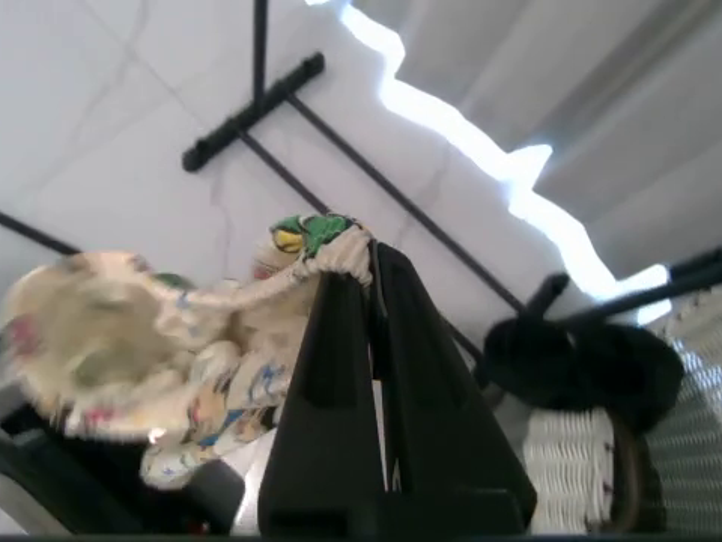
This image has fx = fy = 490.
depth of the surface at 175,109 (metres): 1.014
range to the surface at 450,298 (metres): 1.034
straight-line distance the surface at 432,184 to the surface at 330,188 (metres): 0.233
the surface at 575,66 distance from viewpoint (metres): 0.895
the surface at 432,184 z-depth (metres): 1.103
